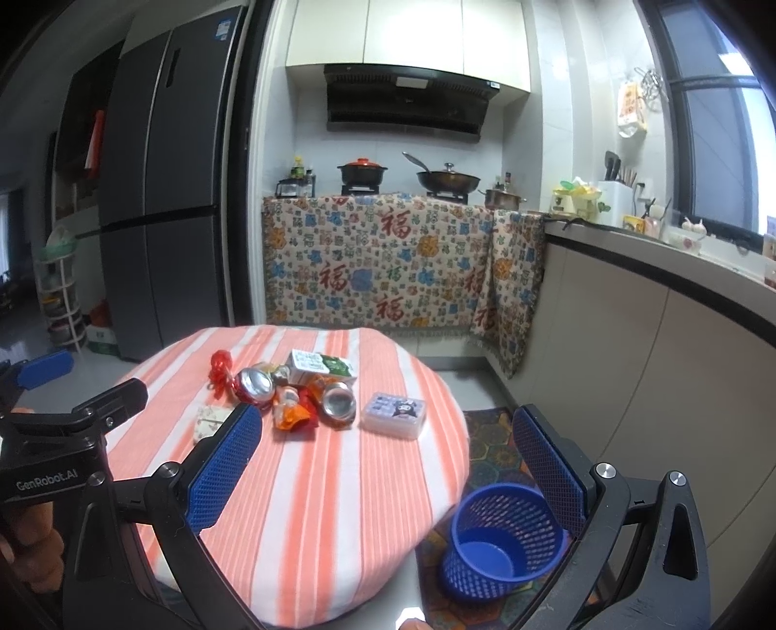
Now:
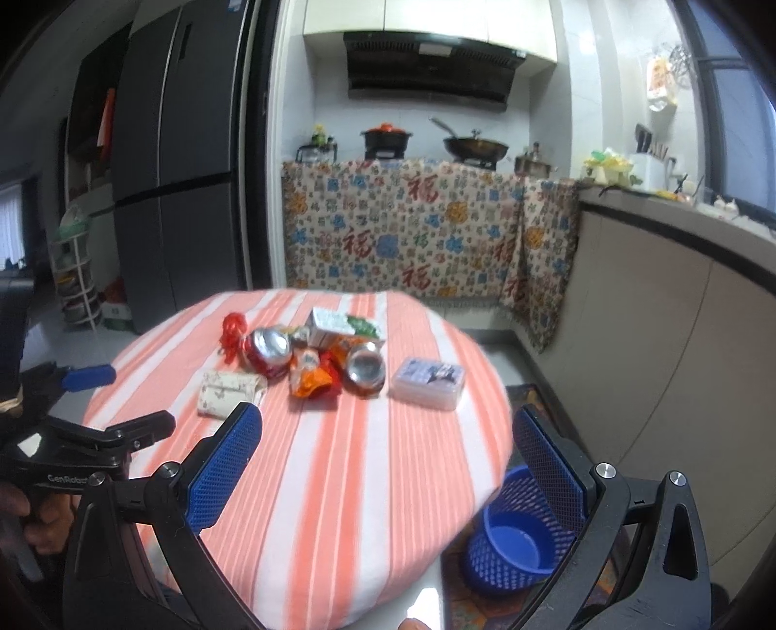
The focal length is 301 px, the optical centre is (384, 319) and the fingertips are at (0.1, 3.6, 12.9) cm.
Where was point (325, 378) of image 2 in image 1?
[304, 413]
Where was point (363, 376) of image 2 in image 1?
[336, 411]
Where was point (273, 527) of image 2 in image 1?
[265, 535]
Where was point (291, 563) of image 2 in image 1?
[281, 565]
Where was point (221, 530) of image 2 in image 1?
[222, 539]
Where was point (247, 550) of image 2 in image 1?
[244, 556]
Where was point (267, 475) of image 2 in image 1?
[259, 493]
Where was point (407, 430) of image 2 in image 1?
[375, 457]
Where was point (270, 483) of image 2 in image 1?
[261, 500]
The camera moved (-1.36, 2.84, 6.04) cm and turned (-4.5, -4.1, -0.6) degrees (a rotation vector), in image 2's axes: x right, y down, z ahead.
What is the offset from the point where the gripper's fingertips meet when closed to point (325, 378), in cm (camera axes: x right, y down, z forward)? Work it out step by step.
In image 1: (304, 413)
Lens distortion: small
Without the rotation = (304, 413) rotated by (4.5, 4.1, 0.6) degrees = (327, 386)
Disparity in y = 386 − 378 = 8 px, too small to triangulate
Estimated depth ≈ 35.8 cm
Right of the camera ≈ -7.3 cm
Down from the camera ≈ 7.2 cm
Offset = (right, down, depth) − fingertips = (-7.3, 7.2, 35.8) − (0.1, 3.6, 12.9) = (-7.4, 3.6, 22.9) cm
Between the fingers? no
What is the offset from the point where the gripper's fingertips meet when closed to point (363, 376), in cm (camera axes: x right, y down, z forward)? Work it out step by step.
In image 1: (336, 411)
Lens distortion: small
Without the rotation = (336, 411) rotated by (4.5, 4.1, 0.6) degrees = (358, 385)
Disparity in y = 385 − 376 = 9 px, too small to triangulate
Estimated depth ≈ 38.8 cm
Right of the camera = (x − centre x) × depth ÷ focal length = (363 − 384) × 38.8 ÷ 301 = -2.7 cm
Down from the camera = (y − centre y) × depth ÷ focal length = (376 − 319) × 38.8 ÷ 301 = 7.3 cm
Offset = (right, down, depth) − fingertips = (-2.7, 7.3, 38.8) − (0.1, 3.6, 12.9) = (-2.8, 3.7, 25.9) cm
Between the fingers? no
